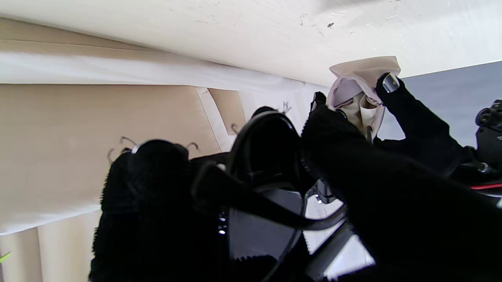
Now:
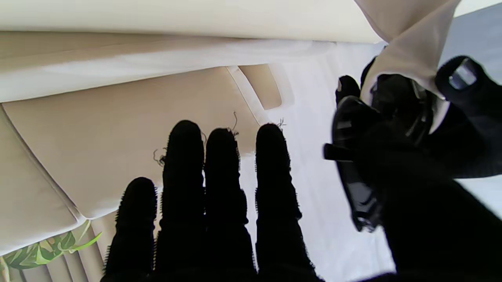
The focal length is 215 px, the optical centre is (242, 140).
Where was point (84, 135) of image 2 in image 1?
[14, 134]
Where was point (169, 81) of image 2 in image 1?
[130, 91]
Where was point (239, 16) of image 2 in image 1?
[213, 40]
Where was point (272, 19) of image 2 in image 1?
[245, 50]
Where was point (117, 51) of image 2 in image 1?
[76, 51]
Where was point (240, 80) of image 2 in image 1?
[207, 101]
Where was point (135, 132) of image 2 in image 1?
[79, 139]
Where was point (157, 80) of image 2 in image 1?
[116, 88]
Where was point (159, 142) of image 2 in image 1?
[105, 153]
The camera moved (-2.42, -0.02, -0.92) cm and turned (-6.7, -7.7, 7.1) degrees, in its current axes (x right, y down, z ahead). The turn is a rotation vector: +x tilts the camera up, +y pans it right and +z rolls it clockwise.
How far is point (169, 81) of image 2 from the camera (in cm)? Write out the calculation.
Same point in image 1: (130, 91)
Lens distortion: small
Corrected for the turn = (130, 91) rotated by (6.7, 7.7, -7.1) degrees = (155, 80)
Shift in x = 155 - 169 = -14 px
Pixels from centre = 155 - 242 = -87 px
Depth = (focal length * move right - pixels from centre * move ahead) / shift = (215 * (-2.42) - (-87) * (-0.92)) / (-14) = (-520.3 - 80.04) / (-14) = -600.34 / (-14) = 42.9 cm
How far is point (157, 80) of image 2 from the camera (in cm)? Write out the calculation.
Same point in image 1: (116, 88)
Lens distortion: small
Corrected for the turn = (116, 88) rotated by (6.7, 7.7, -7.1) degrees = (142, 79)
Shift in x = 142 - 157 = -15 px
Pixels from centre = 142 - 242 = -100 px
Depth = (focal length * move right - pixels from centre * move ahead) / shift = (215 * (-2.42) - (-100) * (-0.92)) / (-15) = (-520.3 - 92) / (-15) = -612.3 / (-15) = 40.8 cm
